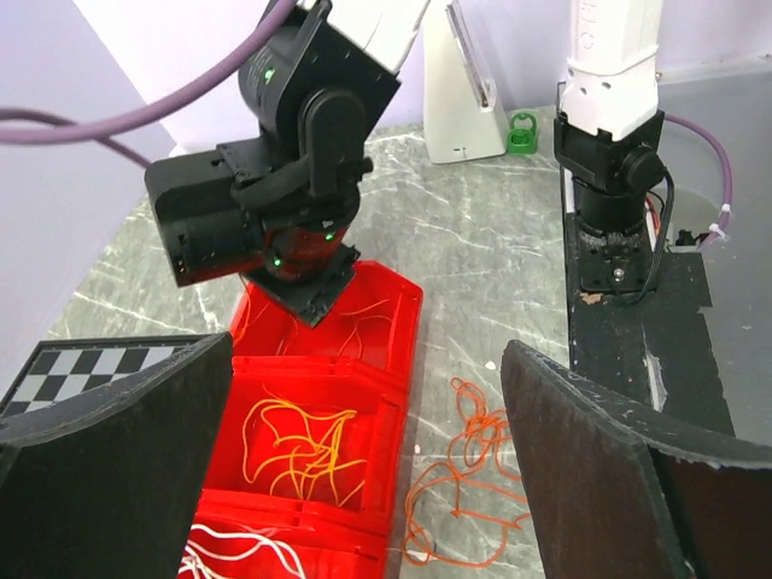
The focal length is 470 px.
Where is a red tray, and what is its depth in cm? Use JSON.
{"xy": [326, 386], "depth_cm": 42.3}
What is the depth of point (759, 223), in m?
0.468
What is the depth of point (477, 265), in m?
0.537
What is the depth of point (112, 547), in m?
0.085
